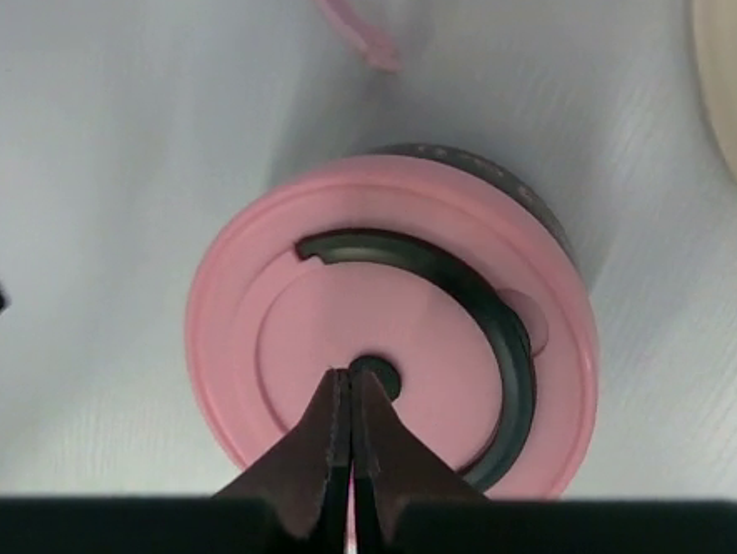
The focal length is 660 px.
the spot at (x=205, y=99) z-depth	0.248 meters
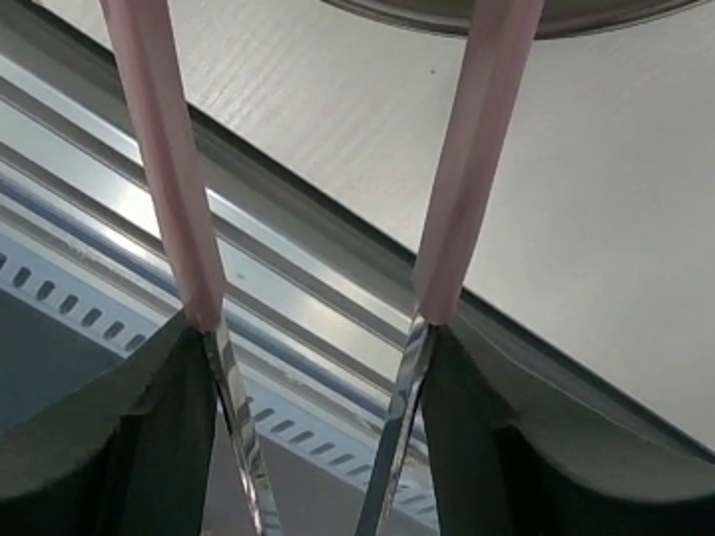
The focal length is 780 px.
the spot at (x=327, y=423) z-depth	0.350 meters
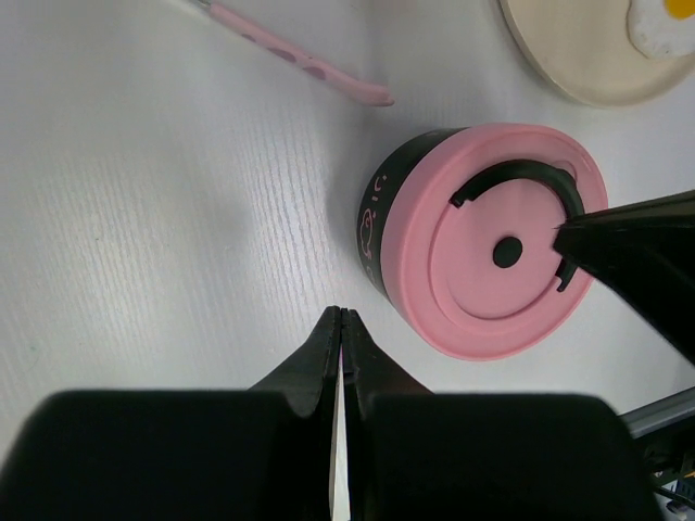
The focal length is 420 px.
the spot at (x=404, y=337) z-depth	0.295 meters
